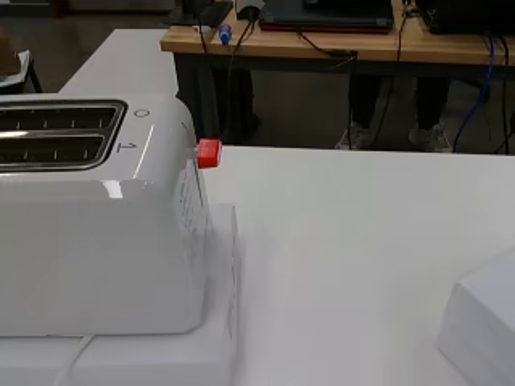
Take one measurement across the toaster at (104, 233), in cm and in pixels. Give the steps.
True size ≈ 21.8 cm
Opposite edges: (104, 98), (104, 333)
Apparent size = 333 − 98 = 235 px
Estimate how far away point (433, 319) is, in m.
0.541
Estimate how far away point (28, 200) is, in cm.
36.0
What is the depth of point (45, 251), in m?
0.390
